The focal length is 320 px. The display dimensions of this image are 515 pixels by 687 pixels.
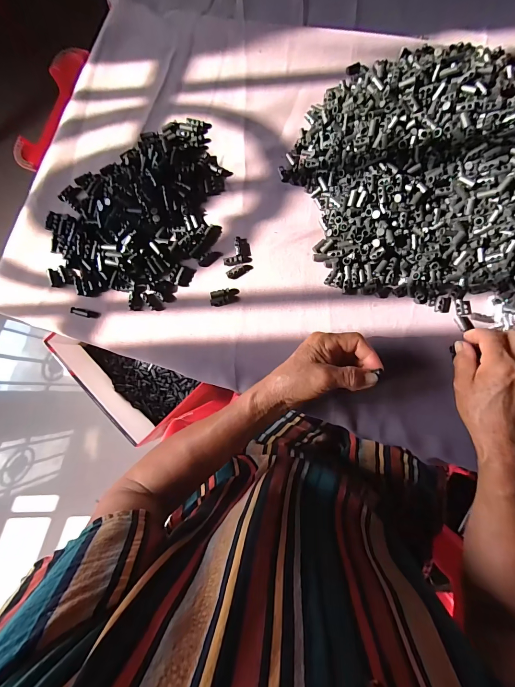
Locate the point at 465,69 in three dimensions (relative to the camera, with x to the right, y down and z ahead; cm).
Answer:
(23.6, -31.1, 36.5)

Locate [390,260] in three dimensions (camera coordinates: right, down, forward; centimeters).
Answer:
(15.9, -10.0, 38.6)

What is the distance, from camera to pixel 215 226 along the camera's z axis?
0.412 metres

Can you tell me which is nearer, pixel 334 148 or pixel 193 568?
pixel 193 568

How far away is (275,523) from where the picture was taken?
11.34 inches

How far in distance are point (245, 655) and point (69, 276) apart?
420 mm

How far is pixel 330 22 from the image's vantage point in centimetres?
44.5

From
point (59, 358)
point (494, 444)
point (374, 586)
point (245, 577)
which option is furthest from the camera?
point (59, 358)

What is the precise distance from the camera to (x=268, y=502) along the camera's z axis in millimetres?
319

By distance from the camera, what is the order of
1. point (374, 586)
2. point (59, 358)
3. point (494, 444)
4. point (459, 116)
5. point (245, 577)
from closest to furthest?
point (245, 577), point (374, 586), point (494, 444), point (459, 116), point (59, 358)

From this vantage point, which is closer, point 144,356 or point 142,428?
point 144,356

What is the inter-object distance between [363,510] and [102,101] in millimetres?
629

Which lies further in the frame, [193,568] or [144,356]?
[144,356]

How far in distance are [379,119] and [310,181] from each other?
0.328 ft

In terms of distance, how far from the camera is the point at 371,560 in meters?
0.300

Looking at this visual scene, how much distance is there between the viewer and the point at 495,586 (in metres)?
0.313

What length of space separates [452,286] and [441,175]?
130 mm

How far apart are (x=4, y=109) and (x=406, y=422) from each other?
1.445 m

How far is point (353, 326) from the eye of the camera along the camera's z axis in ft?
1.285

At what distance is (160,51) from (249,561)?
62.0 cm

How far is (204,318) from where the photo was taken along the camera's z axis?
0.403 meters

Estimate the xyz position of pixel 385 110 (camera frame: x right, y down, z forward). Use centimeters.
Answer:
(15.1, -27.4, 37.9)

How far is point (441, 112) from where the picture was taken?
37.1cm
